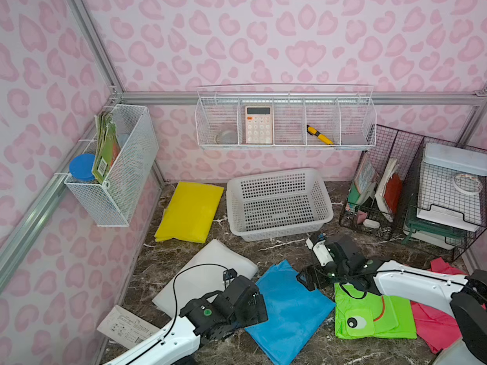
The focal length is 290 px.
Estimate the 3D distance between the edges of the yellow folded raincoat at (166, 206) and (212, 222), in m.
0.208
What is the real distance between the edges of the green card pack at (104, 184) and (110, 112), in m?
0.178
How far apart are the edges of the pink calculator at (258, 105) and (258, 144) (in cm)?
12.9
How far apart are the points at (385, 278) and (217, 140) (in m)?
0.685
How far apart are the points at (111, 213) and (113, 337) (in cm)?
36.3
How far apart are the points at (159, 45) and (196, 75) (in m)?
0.124
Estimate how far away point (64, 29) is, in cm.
74.5
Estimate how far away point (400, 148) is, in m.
1.102
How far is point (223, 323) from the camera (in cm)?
58.2
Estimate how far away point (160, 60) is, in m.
0.895
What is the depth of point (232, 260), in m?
0.948
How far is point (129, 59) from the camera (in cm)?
89.0
